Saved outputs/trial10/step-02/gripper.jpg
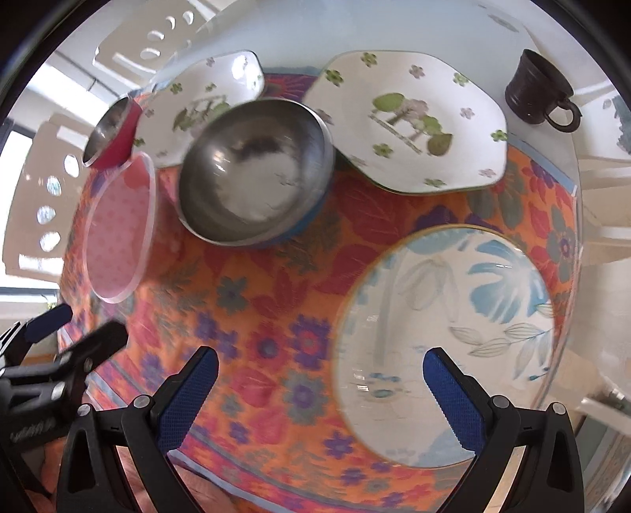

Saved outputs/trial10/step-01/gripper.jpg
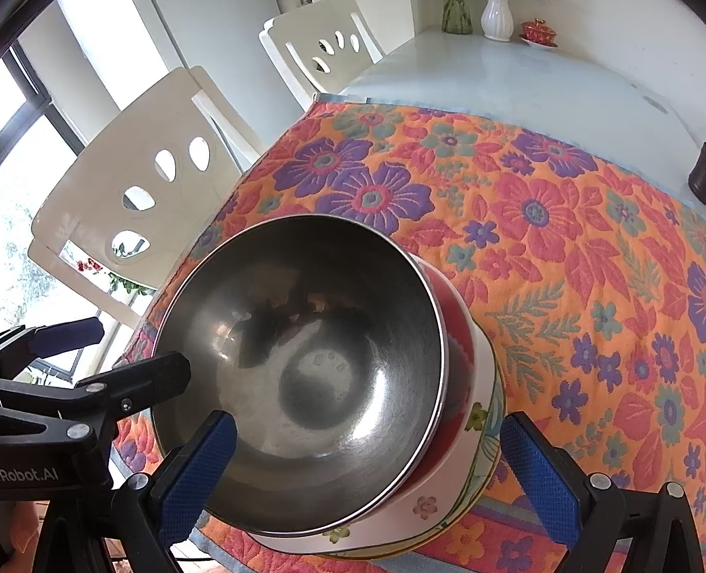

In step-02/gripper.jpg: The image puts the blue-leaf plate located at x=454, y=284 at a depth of 16 cm.
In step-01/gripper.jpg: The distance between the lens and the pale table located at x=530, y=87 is 41 cm.
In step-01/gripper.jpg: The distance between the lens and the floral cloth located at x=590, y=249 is 23 cm.
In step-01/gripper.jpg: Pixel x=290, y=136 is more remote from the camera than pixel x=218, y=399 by 25 cm.
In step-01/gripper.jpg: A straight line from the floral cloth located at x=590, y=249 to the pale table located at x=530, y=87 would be 38 cm long.
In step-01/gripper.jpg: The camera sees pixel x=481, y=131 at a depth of 34 cm.
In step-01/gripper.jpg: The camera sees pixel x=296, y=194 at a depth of 32 cm.
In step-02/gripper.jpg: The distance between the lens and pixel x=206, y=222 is 16 cm.
